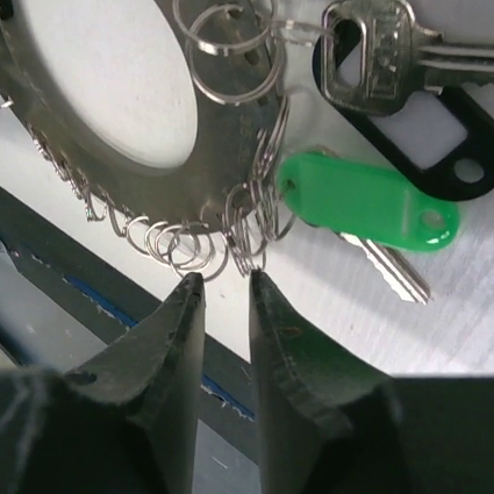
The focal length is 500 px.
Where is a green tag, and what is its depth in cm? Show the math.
Position in the image: (355, 198)
Edges: (278, 177), (458, 226)
Size in pixels = √((458 - 278)² + (226 - 177)²) = 187 px
True size ≈ 4.8 cm
Depth = focal length × true size / size in pixels = 500 × 4.8 / 187 = 12.8 cm
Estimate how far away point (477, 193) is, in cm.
10.6
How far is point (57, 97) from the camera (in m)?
0.202
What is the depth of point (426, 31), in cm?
9.5
